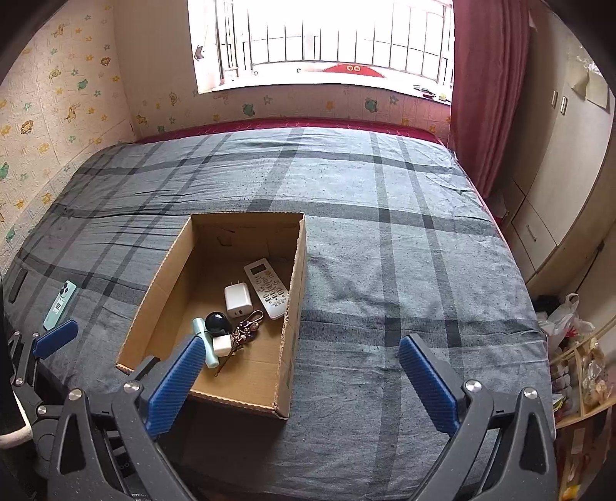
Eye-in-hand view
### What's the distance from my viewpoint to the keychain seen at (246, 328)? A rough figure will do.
357 mm.

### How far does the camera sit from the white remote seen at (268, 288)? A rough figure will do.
393 mm.

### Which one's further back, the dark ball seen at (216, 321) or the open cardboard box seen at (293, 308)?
The dark ball.

